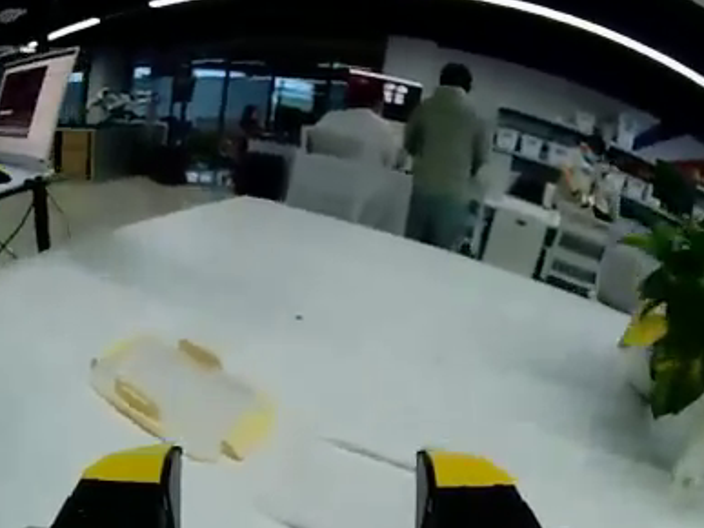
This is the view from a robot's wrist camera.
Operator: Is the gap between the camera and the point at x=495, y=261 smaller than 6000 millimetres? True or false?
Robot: true
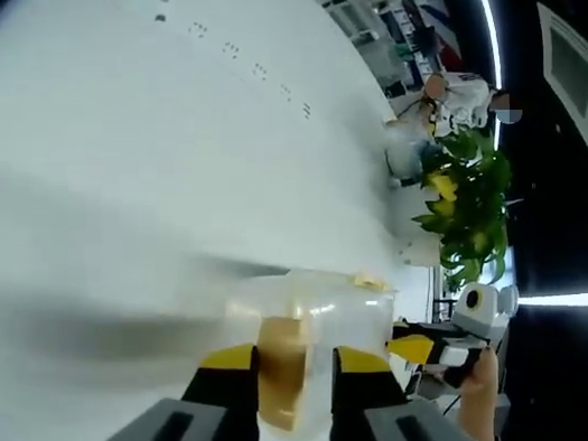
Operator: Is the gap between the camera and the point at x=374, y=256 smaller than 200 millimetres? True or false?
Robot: false
